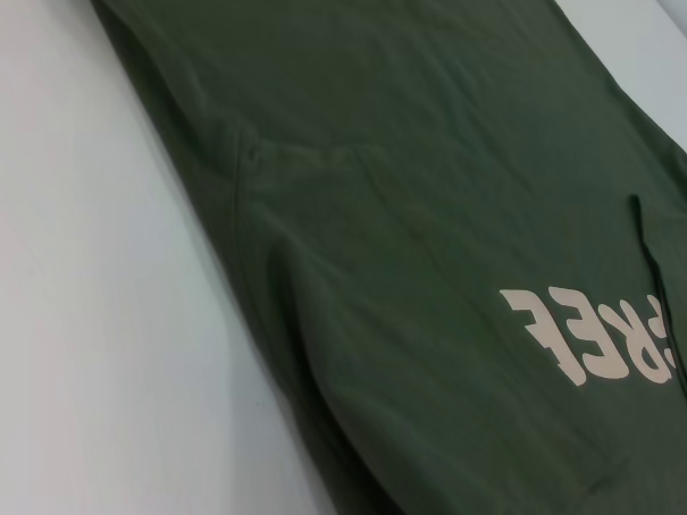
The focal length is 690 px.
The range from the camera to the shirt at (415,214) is 33.2 centimetres.
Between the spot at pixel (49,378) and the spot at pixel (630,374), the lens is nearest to the spot at pixel (49,378).
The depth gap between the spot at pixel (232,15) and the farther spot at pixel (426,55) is 9.9 centimetres.
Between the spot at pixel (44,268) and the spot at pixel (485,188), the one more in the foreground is the spot at pixel (44,268).
